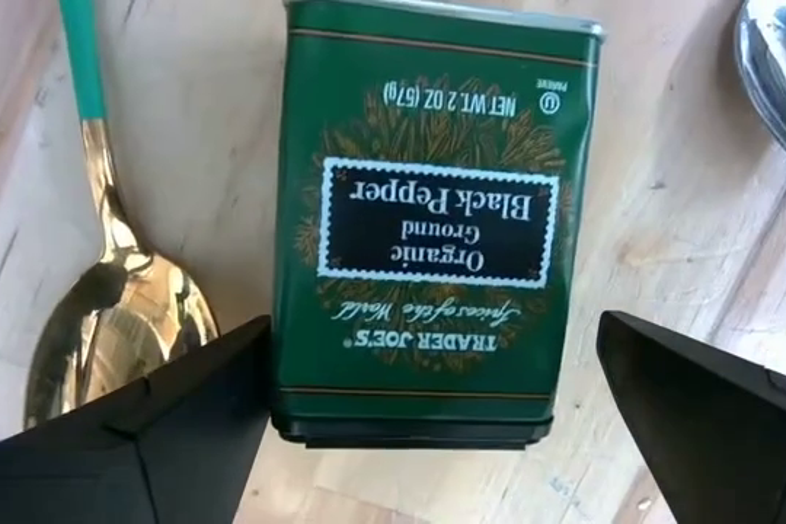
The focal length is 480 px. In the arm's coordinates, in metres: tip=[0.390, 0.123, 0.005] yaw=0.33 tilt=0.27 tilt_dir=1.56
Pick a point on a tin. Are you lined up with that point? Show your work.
Tin: pixel (431, 219)
Spot straight below the gripper: (451, 340)
Offset right in the picture ≈ -0.007 m
Offset up in the picture ≈ 0.028 m
Picture right, in the arm's axes = (cos(yaw), sin(yaw)) = (cos(0.33), sin(0.33)) = (0.946, 0.324)
Picture up, in the arm's axes = (-sin(yaw), cos(yaw)) = (-0.324, 0.946)
Move = offset right * picture right + offset up * picture up = -0.007 * (0.946, 0.324) + 0.028 * (-0.324, 0.946) = (-0.016, 0.024) m
New position = tip + move = (0.390, 0.123) + (-0.016, 0.024) = (0.374, 0.147) m
Distance to move = sqrt((-0.016)^2 + 0.024^2) = 0.029 m
Lined up (within 0.02 m)? 0.029 >= 0.02, so no
